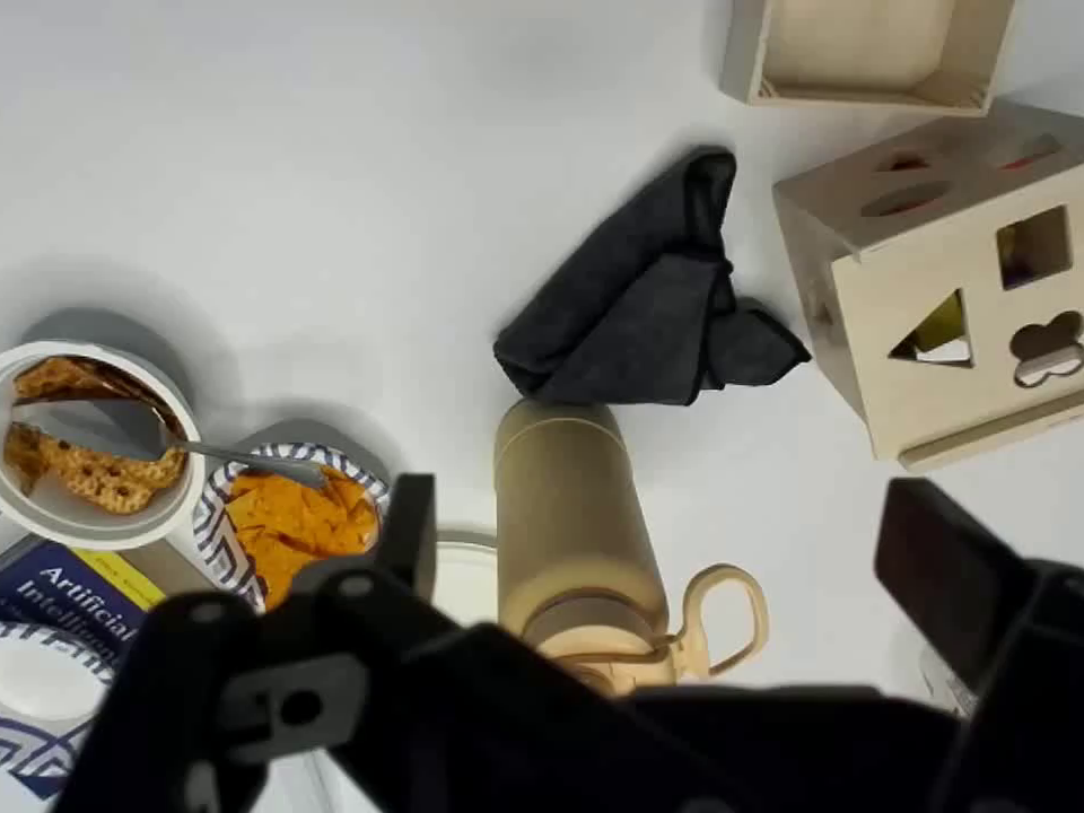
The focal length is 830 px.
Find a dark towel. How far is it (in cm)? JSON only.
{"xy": [634, 331], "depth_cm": 52.1}
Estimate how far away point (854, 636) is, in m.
0.69
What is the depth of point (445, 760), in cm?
9.7
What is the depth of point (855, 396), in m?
0.46
